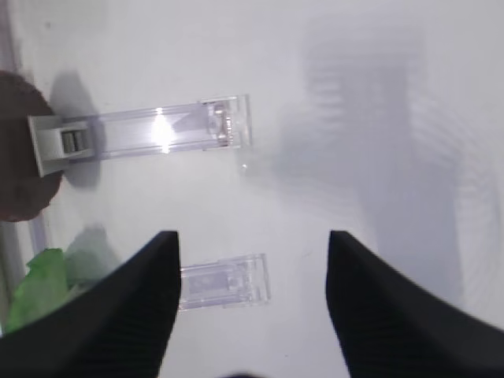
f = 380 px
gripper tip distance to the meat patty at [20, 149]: 182 mm
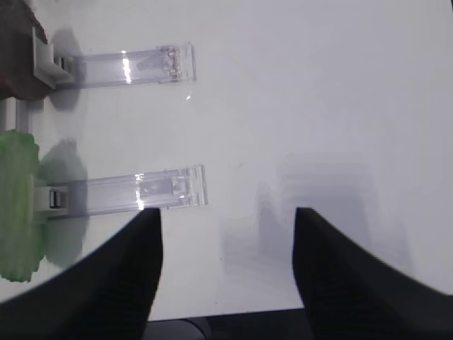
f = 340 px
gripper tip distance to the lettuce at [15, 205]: 206 mm
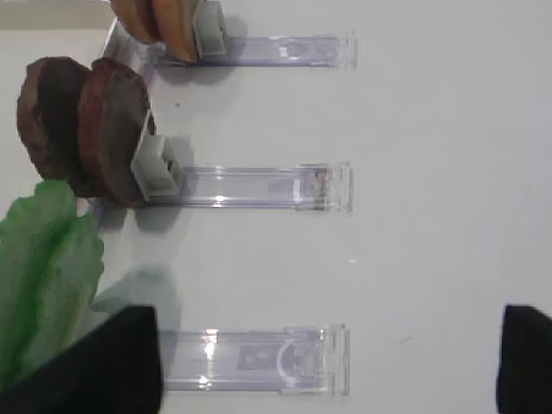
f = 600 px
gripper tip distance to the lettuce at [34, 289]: 190 mm
